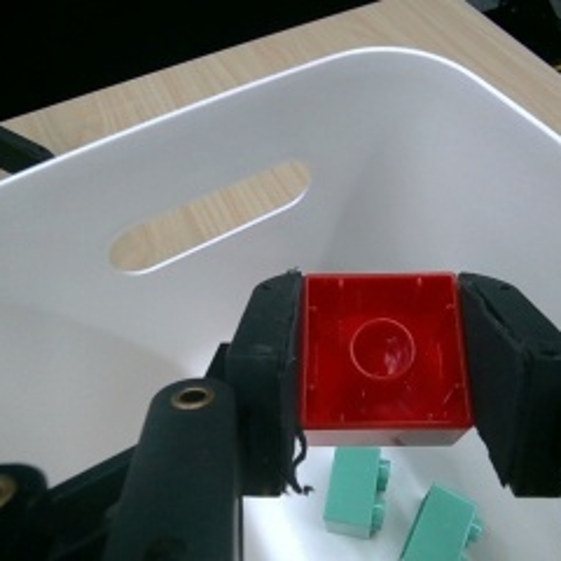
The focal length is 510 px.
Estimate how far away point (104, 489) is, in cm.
6.4
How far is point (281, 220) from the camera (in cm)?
22.0
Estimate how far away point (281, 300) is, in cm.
8.9
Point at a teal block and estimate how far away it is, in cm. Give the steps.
Pixel: (358, 475)
Opposite edges: (331, 486), (381, 495)
Size in pixels = sqrt((381 - 331)^2 + (495 - 486)^2) = 51 px
True size: about 2.1 cm
Distance from the camera = focal length * true size / size in pixels = 510 * 2.1 / 51 = 21.0 cm
